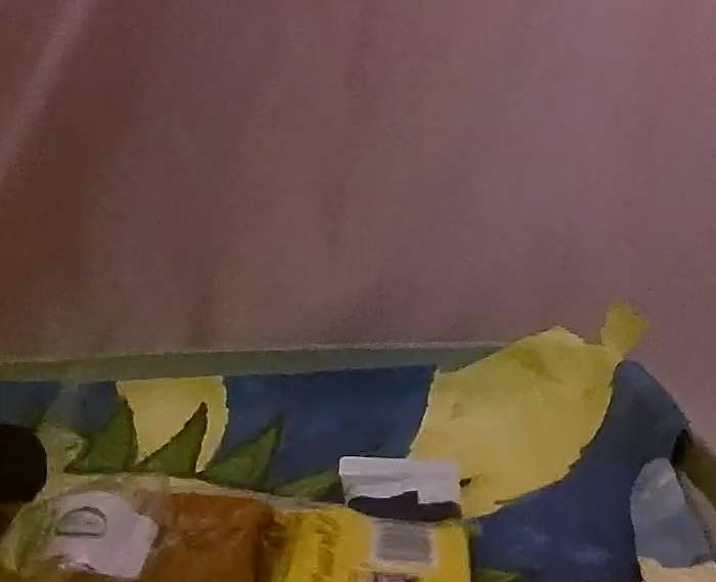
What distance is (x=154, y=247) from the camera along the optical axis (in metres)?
0.408

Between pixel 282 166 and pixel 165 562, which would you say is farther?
pixel 282 166

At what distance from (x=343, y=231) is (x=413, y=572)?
0.760 feet

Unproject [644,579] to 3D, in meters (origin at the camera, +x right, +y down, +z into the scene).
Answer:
(0.082, 0.079, 0.192)

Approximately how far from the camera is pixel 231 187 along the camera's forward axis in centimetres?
39.9

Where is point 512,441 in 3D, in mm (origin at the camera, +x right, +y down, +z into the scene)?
(63, 60, 300)

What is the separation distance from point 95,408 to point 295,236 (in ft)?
0.434

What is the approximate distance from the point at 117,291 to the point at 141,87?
0.383 ft

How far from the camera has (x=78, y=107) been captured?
407mm

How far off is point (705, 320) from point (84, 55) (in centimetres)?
39.0

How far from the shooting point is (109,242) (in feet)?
1.349

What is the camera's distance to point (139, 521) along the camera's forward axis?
18.8 cm

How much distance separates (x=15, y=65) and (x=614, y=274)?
13.38 inches

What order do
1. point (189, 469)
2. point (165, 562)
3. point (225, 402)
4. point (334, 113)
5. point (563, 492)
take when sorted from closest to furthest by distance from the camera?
point (165, 562), point (563, 492), point (189, 469), point (225, 402), point (334, 113)

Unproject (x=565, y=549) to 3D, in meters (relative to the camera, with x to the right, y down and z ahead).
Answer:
(0.067, 0.080, 0.225)

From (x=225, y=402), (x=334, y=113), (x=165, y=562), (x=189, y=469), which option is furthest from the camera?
(x=334, y=113)

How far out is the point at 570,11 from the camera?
0.362m

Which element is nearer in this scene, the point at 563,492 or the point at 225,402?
the point at 563,492

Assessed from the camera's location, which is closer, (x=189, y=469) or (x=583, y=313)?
(x=189, y=469)

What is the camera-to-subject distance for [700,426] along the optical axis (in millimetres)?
406

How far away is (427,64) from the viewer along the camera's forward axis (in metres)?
0.372

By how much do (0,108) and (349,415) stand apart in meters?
0.246

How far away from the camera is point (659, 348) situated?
16.00 inches
